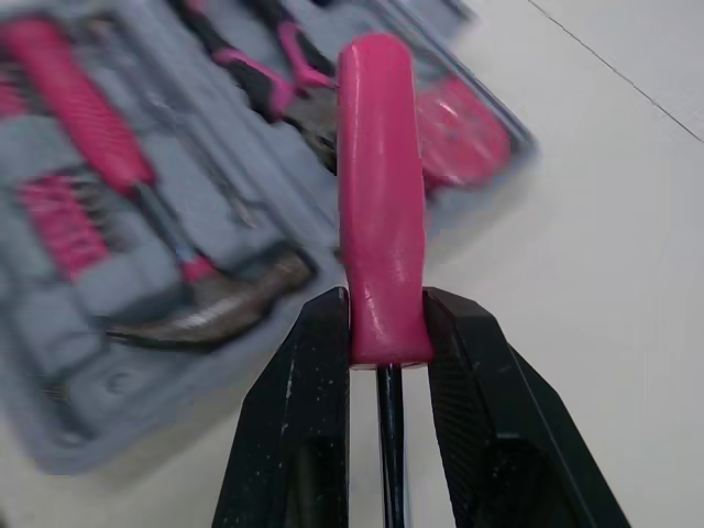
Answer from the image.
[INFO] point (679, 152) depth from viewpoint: 261 mm
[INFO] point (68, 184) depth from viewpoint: 171 mm
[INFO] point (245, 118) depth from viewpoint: 197 mm
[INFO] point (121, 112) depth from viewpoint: 191 mm
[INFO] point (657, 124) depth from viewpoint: 267 mm
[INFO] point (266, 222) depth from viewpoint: 179 mm
